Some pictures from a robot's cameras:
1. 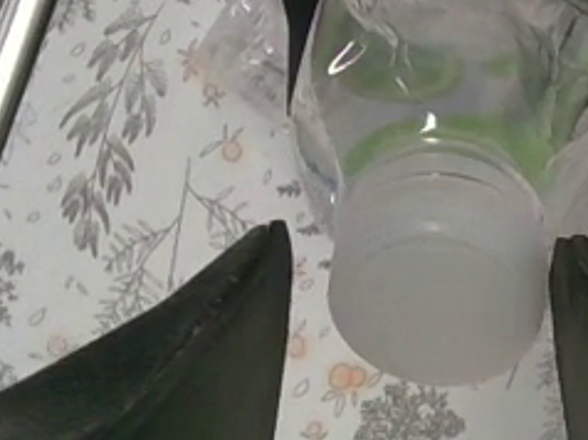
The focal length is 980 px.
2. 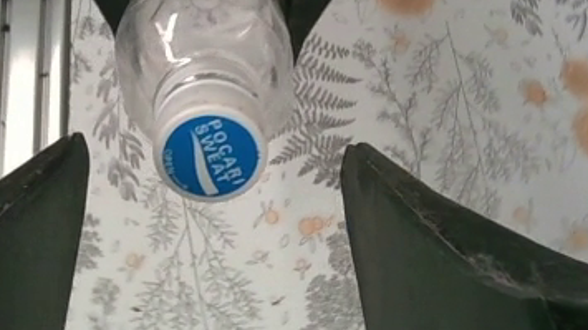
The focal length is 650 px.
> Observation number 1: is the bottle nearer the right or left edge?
right
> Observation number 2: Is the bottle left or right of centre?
left
